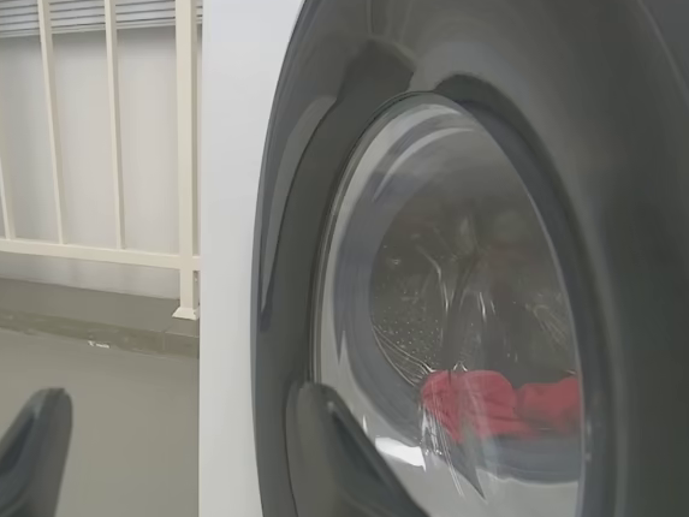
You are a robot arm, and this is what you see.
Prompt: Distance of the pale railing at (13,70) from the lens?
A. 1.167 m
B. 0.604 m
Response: A.

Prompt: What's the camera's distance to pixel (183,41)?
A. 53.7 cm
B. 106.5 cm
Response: B.

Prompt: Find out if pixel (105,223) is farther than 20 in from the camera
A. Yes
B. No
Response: A.

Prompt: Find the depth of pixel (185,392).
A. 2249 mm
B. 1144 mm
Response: B.

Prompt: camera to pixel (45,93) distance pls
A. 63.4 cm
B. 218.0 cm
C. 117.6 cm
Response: C.

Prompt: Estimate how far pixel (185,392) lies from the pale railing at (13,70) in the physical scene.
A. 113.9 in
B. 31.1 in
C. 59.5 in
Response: B.

